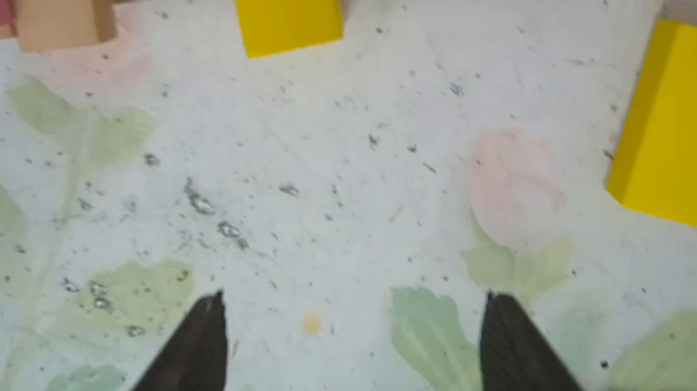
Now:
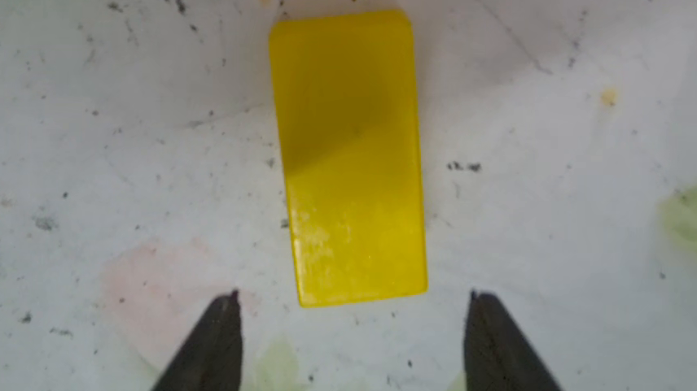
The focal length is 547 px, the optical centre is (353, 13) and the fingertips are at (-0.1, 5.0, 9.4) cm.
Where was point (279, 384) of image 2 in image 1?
[550, 268]
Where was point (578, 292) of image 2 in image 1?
out of view
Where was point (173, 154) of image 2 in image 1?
[555, 77]
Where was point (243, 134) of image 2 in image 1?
[605, 81]
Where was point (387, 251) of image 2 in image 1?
[695, 189]
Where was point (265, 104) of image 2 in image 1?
[629, 68]
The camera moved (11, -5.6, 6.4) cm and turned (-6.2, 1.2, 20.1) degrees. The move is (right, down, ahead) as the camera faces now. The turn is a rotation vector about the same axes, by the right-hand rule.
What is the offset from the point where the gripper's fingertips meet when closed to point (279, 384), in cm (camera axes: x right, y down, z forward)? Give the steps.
Match in image 1: (550, 268)
Lens distortion: small
Without the rotation = (550, 268) rotated by (6.2, -1.2, -20.1) degrees = (593, 122)
Shift in x = 593 − 279 = 314 px
Pixels from centre = 593 − 353 = 240 px
Depth = (focal length × move right − pixels from centre × move ahead) / shift = (547 × 11 − 240 × 6.4) / 314 = (6017 − 1536) / 314 = 4481 / 314 = 14.3 cm
Right of the camera ≈ -1.9 cm
Down from the camera ≈ 9.0 cm
Offset = (right, down, depth) − fingertips = (-1.9, 9.0, 14.3) − (-0.1, 5.0, 9.4) = (-1.8, 4.0, 4.9) cm
If I closed now, would that point be between the fingertips? no
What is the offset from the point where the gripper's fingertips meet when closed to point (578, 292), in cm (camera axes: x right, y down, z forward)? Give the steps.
Match in image 1: out of view, so can't triangulate
Estimated depth ≈ 14.5 cm
Right of the camera ≈ 6.0 cm
Down from the camera ≈ 6.9 cm
Offset = (right, down, depth) − fingertips = (6.0, 6.9, 14.5) − (-0.1, 5.0, 9.4) = (6.1, 1.9, 5.1) cm
If I closed now, would that point be between the fingertips? no
